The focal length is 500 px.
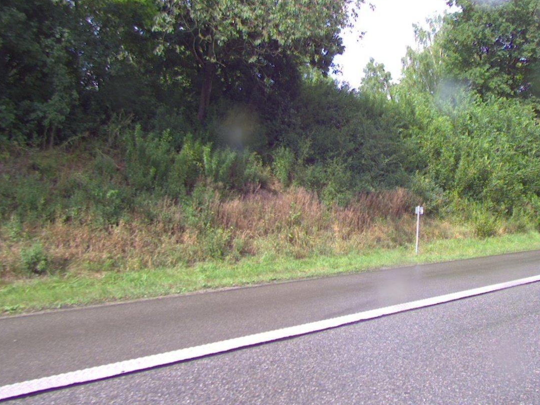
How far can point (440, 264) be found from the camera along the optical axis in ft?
37.2

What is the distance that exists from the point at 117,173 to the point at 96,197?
1.32 meters

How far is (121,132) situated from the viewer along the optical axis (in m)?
15.1

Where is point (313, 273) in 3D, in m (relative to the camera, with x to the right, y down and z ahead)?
(0.91, 1.44, 10.38)

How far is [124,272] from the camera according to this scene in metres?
10.3

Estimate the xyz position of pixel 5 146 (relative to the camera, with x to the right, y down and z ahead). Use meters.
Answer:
(-6.51, -1.33, 12.59)

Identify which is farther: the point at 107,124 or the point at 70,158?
the point at 107,124

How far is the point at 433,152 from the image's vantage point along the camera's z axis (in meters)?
21.2

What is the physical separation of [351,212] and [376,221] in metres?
1.55

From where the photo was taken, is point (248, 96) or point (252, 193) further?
point (248, 96)

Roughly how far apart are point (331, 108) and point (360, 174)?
13.5ft

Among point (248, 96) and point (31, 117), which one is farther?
point (248, 96)

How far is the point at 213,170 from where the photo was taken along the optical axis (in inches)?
569

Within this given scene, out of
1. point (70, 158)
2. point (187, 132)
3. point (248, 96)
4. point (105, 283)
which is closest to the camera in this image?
point (105, 283)

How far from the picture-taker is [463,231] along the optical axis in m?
18.9

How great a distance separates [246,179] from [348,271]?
548 cm

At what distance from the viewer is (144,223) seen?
11880mm

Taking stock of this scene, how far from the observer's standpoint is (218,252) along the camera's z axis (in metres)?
12.2

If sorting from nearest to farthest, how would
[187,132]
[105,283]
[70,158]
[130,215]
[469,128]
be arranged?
1. [105,283]
2. [130,215]
3. [70,158]
4. [187,132]
5. [469,128]

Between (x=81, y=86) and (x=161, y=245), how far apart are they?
684 centimetres

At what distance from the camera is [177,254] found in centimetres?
1160

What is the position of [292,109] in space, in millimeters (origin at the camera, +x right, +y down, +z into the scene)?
(868, -3428, 19106)

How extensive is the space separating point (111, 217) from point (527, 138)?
70.7 ft
